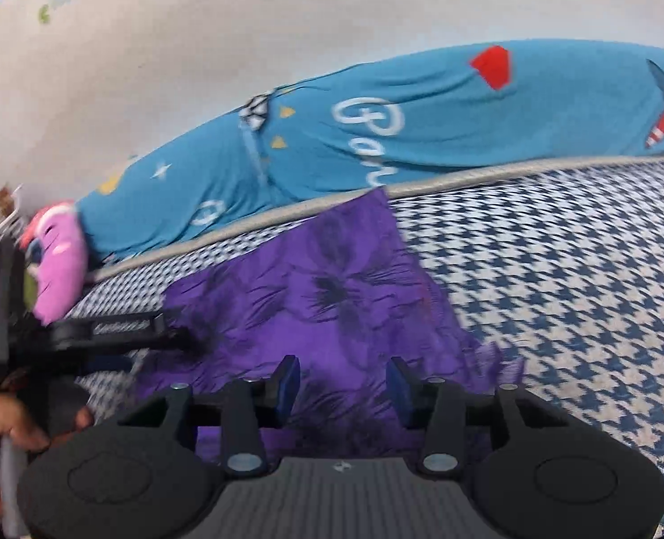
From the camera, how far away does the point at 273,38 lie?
1.415 feet

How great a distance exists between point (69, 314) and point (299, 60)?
0.623m

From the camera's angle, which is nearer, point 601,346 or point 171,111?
point 601,346

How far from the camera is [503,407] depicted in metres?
0.071

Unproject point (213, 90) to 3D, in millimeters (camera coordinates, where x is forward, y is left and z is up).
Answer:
(501, 211, 319)

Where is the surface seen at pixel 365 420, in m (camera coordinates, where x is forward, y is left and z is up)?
(0.178, -0.019, -0.088)

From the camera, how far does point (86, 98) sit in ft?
1.732

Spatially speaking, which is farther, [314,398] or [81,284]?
[81,284]

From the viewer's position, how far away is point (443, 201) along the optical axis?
35.7 cm

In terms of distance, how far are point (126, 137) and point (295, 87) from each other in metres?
0.426

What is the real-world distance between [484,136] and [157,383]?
44.1cm

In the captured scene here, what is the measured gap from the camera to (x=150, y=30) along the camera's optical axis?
43.0cm

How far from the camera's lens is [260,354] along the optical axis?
0.223m

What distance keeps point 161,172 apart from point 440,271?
496mm

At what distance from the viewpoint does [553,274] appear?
8.85 inches

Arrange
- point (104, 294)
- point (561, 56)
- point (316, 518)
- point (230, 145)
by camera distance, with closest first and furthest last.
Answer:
point (316, 518)
point (561, 56)
point (230, 145)
point (104, 294)

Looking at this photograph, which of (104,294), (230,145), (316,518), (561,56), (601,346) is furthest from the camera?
(104,294)

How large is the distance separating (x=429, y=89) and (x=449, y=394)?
1.274 feet

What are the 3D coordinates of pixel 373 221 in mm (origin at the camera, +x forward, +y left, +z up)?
(262, -33, 38)

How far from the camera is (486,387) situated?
163 millimetres

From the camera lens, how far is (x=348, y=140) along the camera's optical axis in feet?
1.355

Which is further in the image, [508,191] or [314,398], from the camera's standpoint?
[508,191]

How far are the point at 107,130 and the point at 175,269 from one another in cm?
42.4
